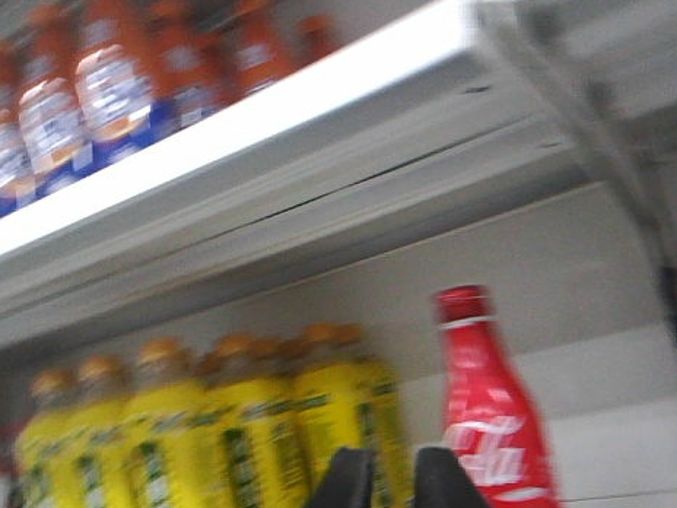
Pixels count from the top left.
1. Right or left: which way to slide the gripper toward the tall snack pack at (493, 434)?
right
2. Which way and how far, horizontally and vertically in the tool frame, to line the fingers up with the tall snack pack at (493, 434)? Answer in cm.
right 5.3 centimeters and down 11.4 centimeters
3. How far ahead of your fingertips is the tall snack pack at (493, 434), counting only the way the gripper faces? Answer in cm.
21.8 centimeters
